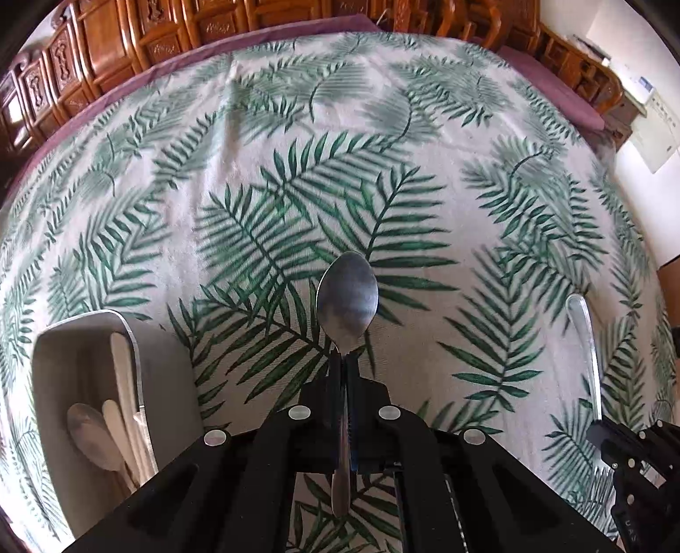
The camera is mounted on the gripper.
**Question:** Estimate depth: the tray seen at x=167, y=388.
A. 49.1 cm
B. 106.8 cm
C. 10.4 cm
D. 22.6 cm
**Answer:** C

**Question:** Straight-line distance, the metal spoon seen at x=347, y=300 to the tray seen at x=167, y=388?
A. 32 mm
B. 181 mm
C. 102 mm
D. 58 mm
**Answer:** C

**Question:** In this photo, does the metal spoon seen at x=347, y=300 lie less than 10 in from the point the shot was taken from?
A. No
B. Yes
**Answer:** B

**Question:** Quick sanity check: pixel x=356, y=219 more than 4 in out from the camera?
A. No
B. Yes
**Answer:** B

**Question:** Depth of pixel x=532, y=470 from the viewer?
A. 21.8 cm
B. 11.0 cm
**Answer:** B

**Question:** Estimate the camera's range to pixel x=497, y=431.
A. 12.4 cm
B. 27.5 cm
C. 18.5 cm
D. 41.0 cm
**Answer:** A

